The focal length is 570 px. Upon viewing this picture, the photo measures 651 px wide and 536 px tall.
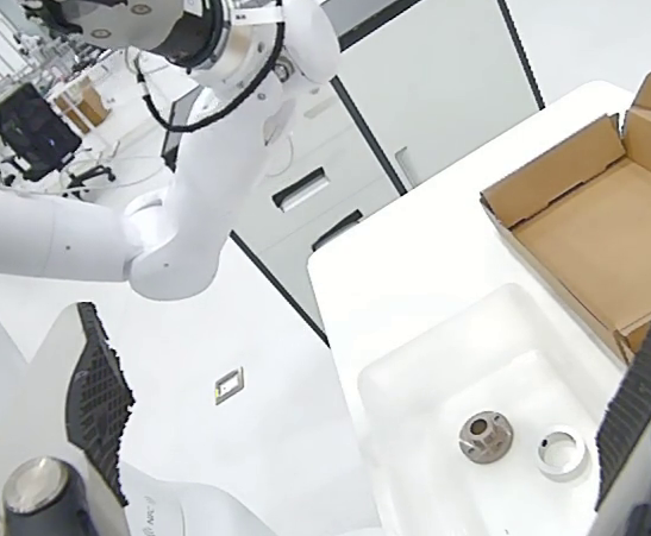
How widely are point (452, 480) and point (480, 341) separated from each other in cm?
14.8

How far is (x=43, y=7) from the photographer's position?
0.357m

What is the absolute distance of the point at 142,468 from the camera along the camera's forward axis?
6.849 feet

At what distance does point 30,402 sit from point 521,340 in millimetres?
587

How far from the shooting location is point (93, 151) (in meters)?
4.511

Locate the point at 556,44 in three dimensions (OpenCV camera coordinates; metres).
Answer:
(1.088, -1.088, 2.643)

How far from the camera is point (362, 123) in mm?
1167

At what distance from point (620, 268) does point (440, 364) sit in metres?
0.239

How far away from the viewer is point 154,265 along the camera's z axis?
1.993ft

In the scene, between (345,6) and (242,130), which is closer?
(242,130)

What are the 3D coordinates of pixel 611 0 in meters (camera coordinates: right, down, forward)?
(1.382, -1.331, 2.643)

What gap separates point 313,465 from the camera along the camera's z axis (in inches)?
64.43

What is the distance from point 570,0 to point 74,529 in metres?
3.397

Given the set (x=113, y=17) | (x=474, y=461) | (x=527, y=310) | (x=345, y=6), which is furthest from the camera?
(x=345, y=6)

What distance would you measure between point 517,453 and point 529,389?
0.074 m

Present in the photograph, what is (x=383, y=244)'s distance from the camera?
951mm

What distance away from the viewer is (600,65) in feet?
7.545

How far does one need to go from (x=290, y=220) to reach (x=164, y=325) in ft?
5.514

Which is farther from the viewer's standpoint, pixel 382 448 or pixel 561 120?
pixel 561 120

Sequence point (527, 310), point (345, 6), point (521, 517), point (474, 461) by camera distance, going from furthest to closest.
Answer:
point (345, 6) → point (527, 310) → point (474, 461) → point (521, 517)

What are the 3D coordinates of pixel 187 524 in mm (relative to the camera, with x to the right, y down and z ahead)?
(-128, 232, 533)

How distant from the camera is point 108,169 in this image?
13.781 feet

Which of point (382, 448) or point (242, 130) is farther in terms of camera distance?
point (382, 448)
